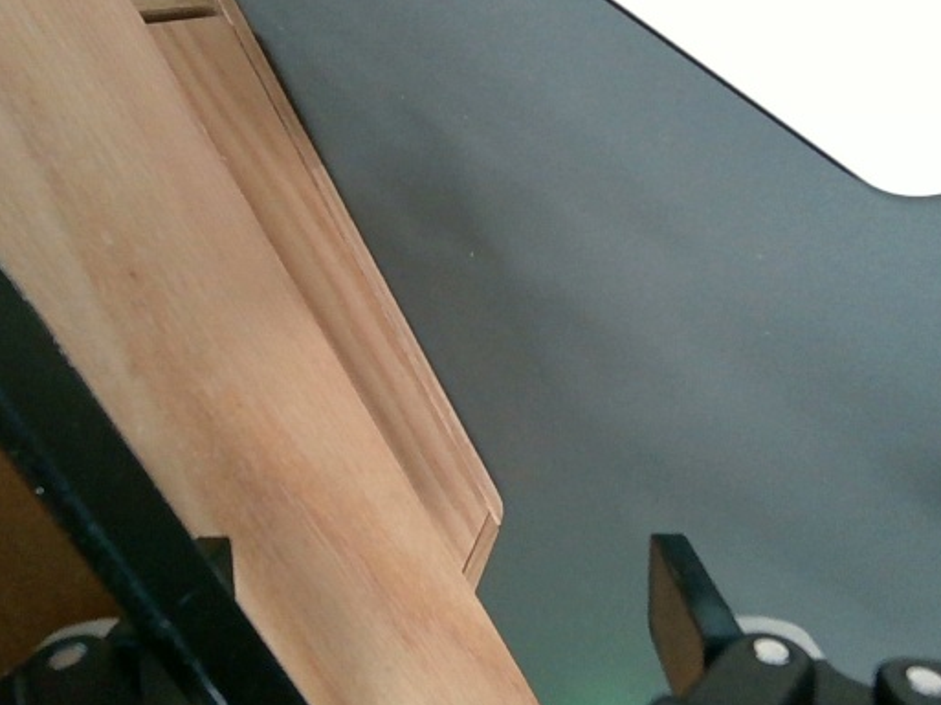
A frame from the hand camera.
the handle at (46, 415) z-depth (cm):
9.3
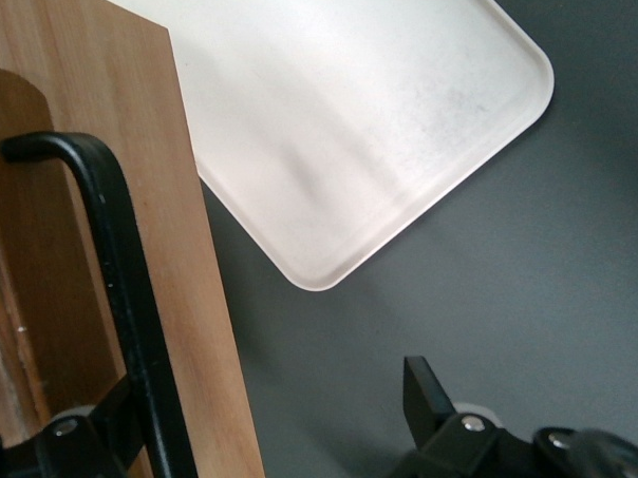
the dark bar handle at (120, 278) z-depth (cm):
11.1
